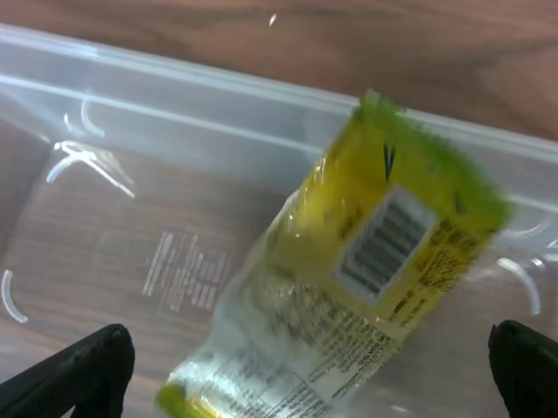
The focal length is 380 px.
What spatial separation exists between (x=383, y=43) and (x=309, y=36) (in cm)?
4.7

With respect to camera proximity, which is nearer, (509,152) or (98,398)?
(98,398)

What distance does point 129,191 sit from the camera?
0.748ft

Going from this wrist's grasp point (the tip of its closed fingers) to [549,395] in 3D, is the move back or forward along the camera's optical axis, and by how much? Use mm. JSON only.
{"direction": "back", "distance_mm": 25}

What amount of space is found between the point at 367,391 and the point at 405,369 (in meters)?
0.021

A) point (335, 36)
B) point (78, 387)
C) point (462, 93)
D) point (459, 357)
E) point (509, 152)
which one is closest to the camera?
point (78, 387)

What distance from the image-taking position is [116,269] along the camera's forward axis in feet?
0.714

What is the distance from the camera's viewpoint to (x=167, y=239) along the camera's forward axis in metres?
0.217

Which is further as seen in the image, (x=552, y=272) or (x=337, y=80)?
(x=337, y=80)

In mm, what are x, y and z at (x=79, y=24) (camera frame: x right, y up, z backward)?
(-136, 126, -270)

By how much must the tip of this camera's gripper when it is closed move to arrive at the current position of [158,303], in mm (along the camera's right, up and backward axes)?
(-72, -17, -114)

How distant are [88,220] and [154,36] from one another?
0.127 metres

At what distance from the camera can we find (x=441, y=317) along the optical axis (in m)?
0.185

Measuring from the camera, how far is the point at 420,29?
0.229m

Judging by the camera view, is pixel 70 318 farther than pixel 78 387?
Yes

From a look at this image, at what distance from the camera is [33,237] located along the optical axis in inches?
9.17

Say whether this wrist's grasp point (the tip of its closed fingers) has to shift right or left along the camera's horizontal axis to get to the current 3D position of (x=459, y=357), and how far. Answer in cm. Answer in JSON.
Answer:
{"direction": "right", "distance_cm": 8.2}

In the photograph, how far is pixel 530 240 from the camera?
0.187 meters

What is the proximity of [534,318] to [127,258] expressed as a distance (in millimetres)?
217

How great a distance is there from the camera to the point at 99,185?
0.761 ft

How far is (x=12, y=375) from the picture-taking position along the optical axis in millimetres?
213

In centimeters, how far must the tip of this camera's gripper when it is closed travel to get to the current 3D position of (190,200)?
14.3

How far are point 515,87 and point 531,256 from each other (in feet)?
0.327

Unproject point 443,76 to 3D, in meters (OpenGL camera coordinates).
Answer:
(0.099, 0.080, -0.219)

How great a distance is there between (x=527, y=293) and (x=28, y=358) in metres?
0.265

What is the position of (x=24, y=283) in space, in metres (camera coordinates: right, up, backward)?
(-0.144, -0.043, -0.226)

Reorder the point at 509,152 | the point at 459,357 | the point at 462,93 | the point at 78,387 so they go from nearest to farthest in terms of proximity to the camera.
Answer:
the point at 78,387, the point at 509,152, the point at 459,357, the point at 462,93
